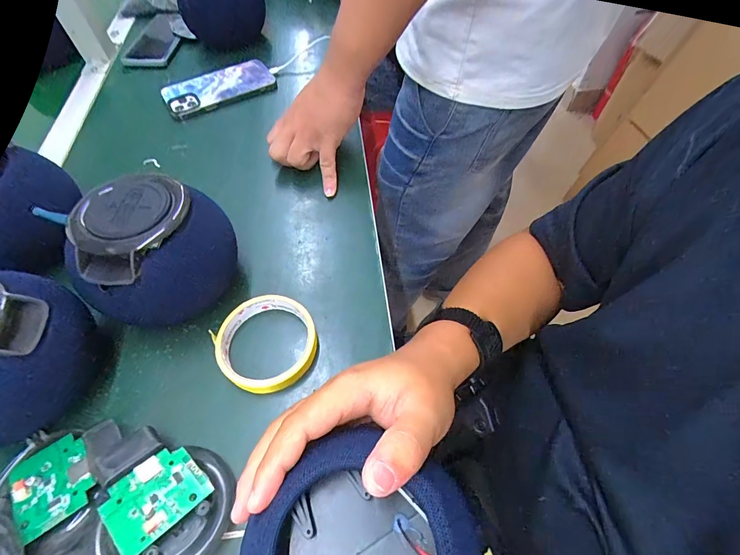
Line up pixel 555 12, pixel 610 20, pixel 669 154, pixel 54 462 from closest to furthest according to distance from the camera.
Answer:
pixel 669 154 < pixel 54 462 < pixel 555 12 < pixel 610 20

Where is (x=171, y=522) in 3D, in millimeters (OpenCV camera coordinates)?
(-134, 166, 249)

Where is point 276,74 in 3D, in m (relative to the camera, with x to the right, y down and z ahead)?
(-0.147, -0.320, 0.584)

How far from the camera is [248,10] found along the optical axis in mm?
597

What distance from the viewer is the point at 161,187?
310 mm

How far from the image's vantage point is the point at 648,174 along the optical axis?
0.884 feet

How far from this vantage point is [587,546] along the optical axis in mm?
266

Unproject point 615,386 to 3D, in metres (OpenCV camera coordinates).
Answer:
(0.172, 0.076, 0.259)

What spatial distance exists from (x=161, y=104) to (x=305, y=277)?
1.179 ft

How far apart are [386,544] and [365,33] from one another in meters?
0.38

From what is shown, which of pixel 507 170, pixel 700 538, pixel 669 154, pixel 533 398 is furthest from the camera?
pixel 507 170

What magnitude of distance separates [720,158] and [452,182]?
18.43 inches

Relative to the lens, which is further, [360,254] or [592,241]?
[360,254]

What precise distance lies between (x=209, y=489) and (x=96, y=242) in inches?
7.93

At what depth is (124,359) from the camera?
0.34 m

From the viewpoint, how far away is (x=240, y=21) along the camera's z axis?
0.61 metres

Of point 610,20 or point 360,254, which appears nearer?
point 360,254

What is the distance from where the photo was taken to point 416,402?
0.23 metres

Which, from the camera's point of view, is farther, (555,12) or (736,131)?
(555,12)

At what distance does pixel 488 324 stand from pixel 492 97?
35.2 cm

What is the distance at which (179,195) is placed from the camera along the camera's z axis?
1.023ft

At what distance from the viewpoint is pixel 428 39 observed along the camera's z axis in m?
0.47

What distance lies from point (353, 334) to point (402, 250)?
495mm
